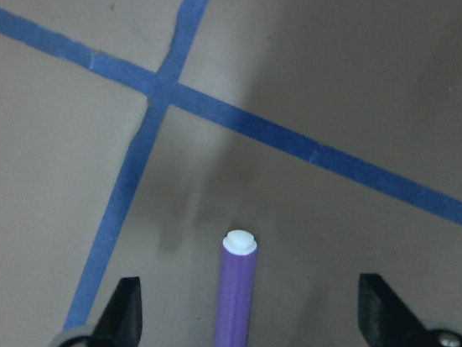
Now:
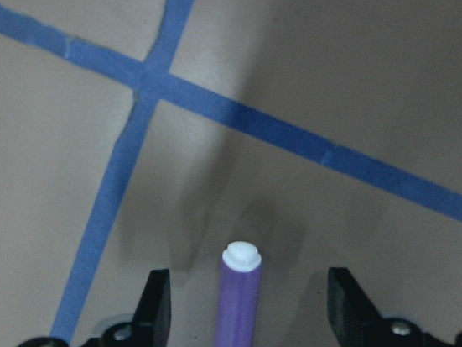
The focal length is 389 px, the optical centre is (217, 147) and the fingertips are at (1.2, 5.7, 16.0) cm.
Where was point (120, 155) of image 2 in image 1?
[134, 152]
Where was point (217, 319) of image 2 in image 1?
[218, 300]
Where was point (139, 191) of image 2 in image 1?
[150, 185]
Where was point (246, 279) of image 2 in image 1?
[244, 263]
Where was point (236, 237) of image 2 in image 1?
[235, 226]
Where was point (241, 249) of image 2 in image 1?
[239, 237]
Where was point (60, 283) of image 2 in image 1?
[78, 267]
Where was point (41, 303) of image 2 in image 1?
[61, 286]
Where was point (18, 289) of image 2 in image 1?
[41, 273]
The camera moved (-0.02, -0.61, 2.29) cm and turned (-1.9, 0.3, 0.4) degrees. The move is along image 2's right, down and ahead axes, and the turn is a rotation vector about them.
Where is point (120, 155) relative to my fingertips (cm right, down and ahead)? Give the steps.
Same point in image 1: (134, 152)
Lens distortion: small
With the camera's turn undone = (134, 152) rotated by (1.9, -0.3, -0.4) degrees = (132, 140)
Parallax in y = 140 - 155 = -15 px
Pixels from centre = 140 - 147 = -7 px
Depth = (focal length * move down - pixels from centre * move ahead) / parallax = (389 * (-0.61) - (-7) * 2.29) / (-15) = (-237.29 - (-16.03)) / (-15) = -221.26 / (-15) = 14.8 cm
Right of the camera = (x - centre x) * depth / focal length = (120 - 217) * 14.8 / 389 = -3.7 cm
Down from the camera = (y - centre y) * depth / focal length = (155 - 147) * 14.8 / 389 = 0.3 cm
From the fingertips = (right, down, depth) - fingertips = (-3.7, 0.3, 14.8) - (1.2, 5.7, 16.0) = (-4.9, -5.4, -1.2) cm
Between the fingers? no
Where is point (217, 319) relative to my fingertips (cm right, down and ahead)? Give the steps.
Same point in image 1: (218, 300)
Lens distortion: small
With the camera's turn undone = (218, 300) rotated by (1.9, -0.3, -0.4) degrees = (217, 285)
Parallax in y = 285 - 319 = -34 px
Pixels from centre = 285 - 147 = 138 px
Depth = (focal length * move down - pixels from centre * move ahead) / parallax = (389 * (-0.61) - 138 * 2.29) / (-34) = (-237.29 - 316.02) / (-34) = -553.31 / (-34) = 16.3 cm
Right of the camera = (x - centre x) * depth / focal length = (217 - 217) * 16.3 / 389 = 0.0 cm
Down from the camera = (y - centre y) * depth / focal length = (319 - 147) * 16.3 / 389 = 7.2 cm
From the fingertips = (right, down, depth) - fingertips = (0.0, 7.2, 16.3) - (1.2, 5.7, 16.0) = (-1.2, 1.5, 0.3) cm
Between the fingers? maybe
